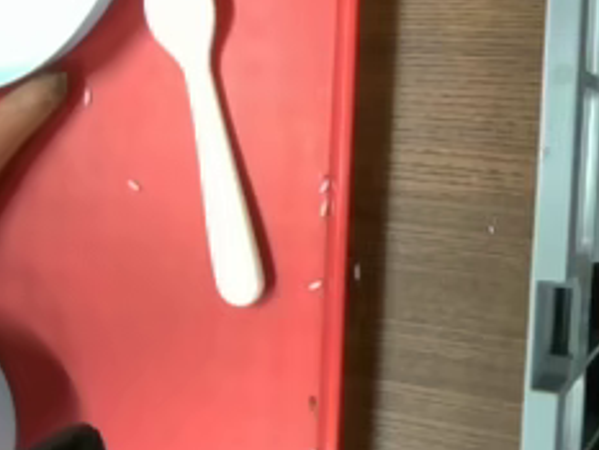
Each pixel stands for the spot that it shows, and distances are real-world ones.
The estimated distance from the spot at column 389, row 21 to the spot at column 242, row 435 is 18.7 cm.
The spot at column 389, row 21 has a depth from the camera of 33.3 cm.
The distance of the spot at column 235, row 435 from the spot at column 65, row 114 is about 16.5 cm.
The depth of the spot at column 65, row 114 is 40.9 cm.
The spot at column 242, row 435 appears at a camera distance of 37.8 cm.
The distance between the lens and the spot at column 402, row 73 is 33.3 cm.
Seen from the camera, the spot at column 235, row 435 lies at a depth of 38.0 cm.
